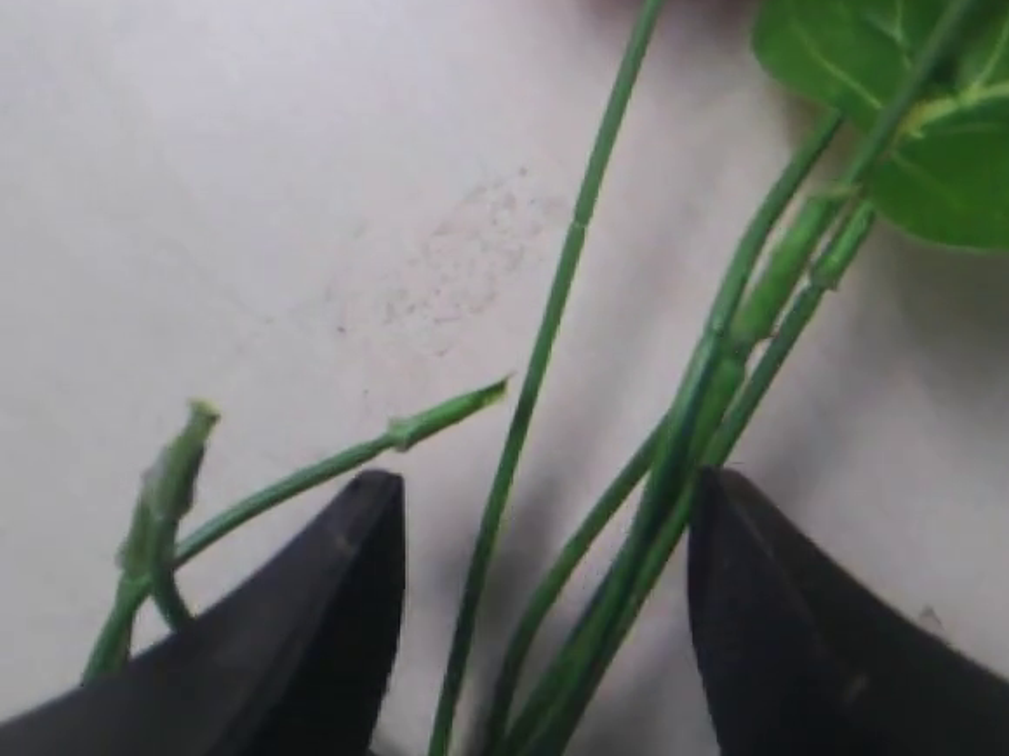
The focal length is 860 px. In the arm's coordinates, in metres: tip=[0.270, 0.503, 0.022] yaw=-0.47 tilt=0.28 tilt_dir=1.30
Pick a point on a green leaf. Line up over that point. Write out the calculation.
Green leaf: at (948, 96)
Going straight down, the gripper lands at: (557, 472)
Gap right in the picture ≈ 0.049 m
Gap up in the picture ≈ 0.060 m
Picture right, in the arm's axes = (cos(yaw), sin(yaw)) = (cos(-0.47), sin(-0.47)) = (0.892, -0.453)
Picture up, in the arm's axes = (-sin(yaw), cos(yaw)) = (0.453, 0.892)
Move = gap right × picture right + gap up × picture up = 0.049 × (0.892, -0.453) + 0.060 × (0.453, 0.892) = (0.071, 0.031) m
New position = tip + move = (0.270, 0.503) + (0.071, 0.031) = (0.341, 0.534) m
Distance to move = √(0.071² + 0.031²) = 0.077 m
Lined up to begin with (within 0.02 m)? 0.077 ≥ 0.02, so no
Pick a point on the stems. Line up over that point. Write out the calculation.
Stems: at (698, 424)
Going straight down, the gripper lands at: (557, 472)
Gap right in the picture ≈ 0.023 m
Gap up in the picture ≈ 0.010 m
Picture right, in the arm's axes = (cos(yaw), sin(yaw)) = (cos(-0.47), sin(-0.47)) = (0.892, -0.453)
Picture up, in the arm's axes = (-sin(yaw), cos(yaw)) = (0.453, 0.892)
Move = gap right × picture right + gap up × picture up = 0.023 × (0.892, -0.453) + 0.010 × (0.453, 0.892) = (0.025, -0.001) m
New position = tip + move = (0.270, 0.503) + (0.025, -0.001) = (0.295, 0.502) m
Distance to move = √(0.025² + (-0.001)²) = 0.025 m
Lined up to begin with (within 0.02 m)? 0.025 ≥ 0.02, so no
